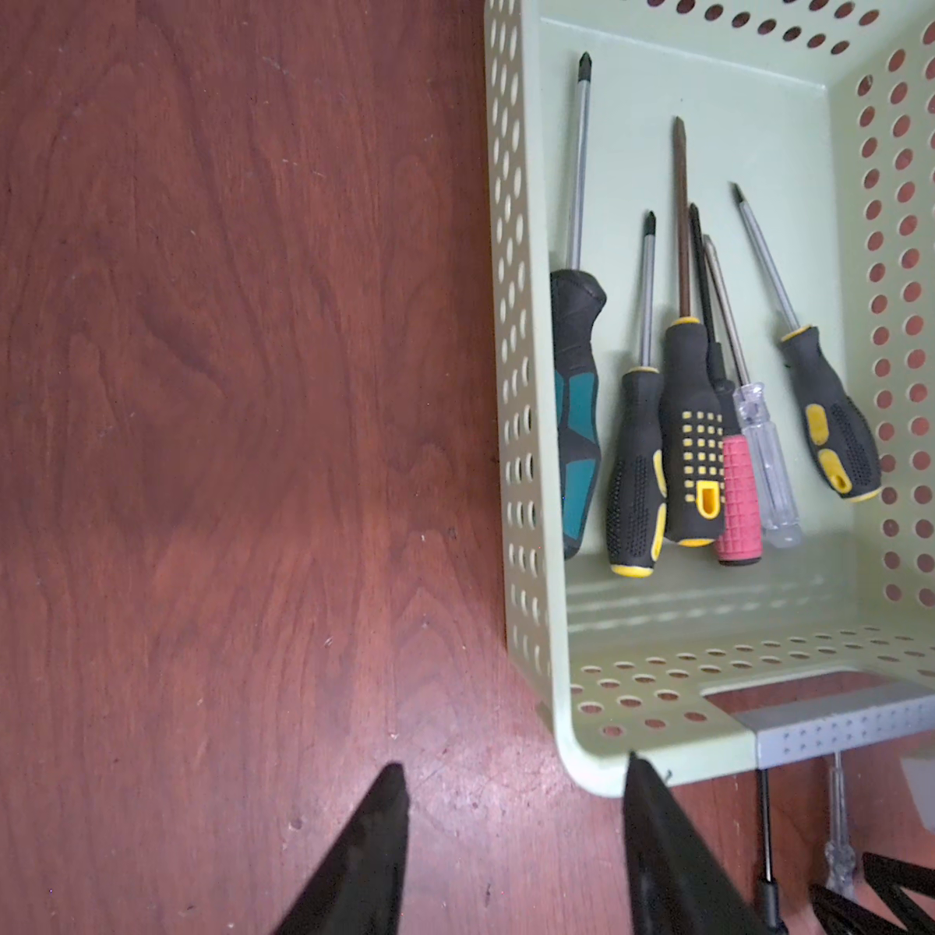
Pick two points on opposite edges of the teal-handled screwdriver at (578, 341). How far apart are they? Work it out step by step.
Real size ≈ 20.9 cm
Edge pixels: (578, 65), (578, 548)
Apparent size = 548 − 65 = 483 px
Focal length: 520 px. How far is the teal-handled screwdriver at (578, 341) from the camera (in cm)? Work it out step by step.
Depth = focal length × real size ÷ apparent size = 520 × 20.9 ÷ 483 = 22.5 cm
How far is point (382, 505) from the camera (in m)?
0.212
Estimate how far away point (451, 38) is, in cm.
23.0
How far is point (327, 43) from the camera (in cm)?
21.6
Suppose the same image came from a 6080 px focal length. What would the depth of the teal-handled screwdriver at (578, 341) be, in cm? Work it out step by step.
Depth = focal length × real size ÷ apparent size = 6080 × 20.9 ÷ 483 = 263.1 cm
